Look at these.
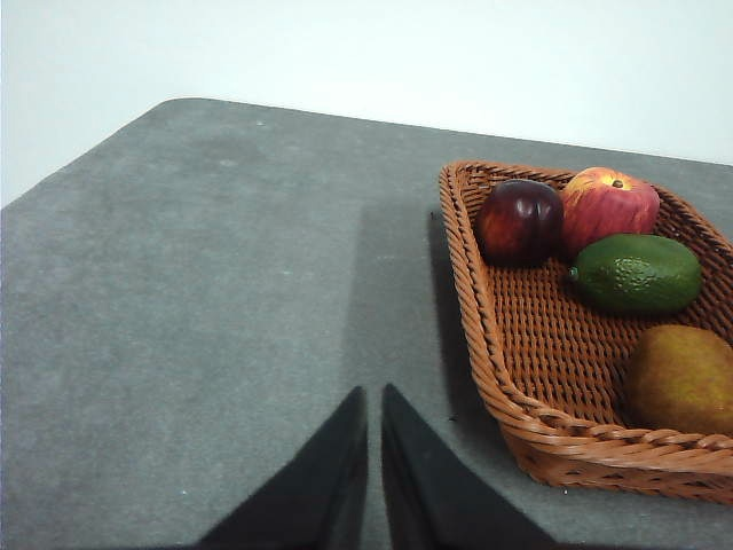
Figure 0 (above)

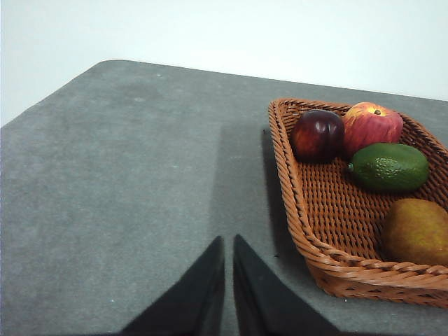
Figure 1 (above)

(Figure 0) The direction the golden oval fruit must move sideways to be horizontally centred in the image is left.
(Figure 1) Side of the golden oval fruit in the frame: right.
